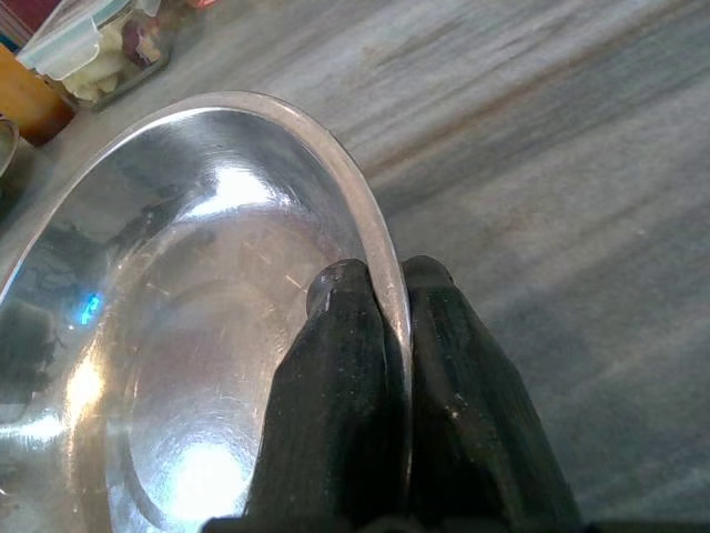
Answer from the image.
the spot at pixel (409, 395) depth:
7 centimetres
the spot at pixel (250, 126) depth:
12 centimetres
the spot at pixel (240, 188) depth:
14 centimetres
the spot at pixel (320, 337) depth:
7 centimetres
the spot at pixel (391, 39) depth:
20 centimetres
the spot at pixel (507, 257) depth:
11 centimetres
